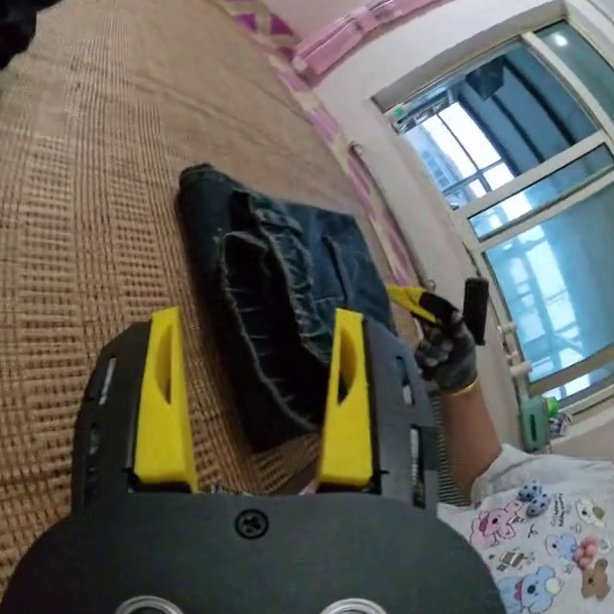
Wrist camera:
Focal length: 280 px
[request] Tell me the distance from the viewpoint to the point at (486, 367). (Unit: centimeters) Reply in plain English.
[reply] The estimated depth of the point at (486, 367) from the camera is 125.7 centimeters.
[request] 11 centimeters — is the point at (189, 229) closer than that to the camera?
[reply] no
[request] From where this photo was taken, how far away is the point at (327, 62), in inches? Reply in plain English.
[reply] Relative to the camera, the point at (327, 62) sits at a depth of 57.9 inches.
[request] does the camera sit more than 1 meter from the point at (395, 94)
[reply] yes
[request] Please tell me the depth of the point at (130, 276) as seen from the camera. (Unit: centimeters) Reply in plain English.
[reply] Seen from the camera, the point at (130, 276) lies at a depth of 16.9 centimeters.
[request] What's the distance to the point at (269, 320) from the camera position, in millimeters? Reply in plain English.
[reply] Measured from the camera, the point at (269, 320) is 209 millimeters away.
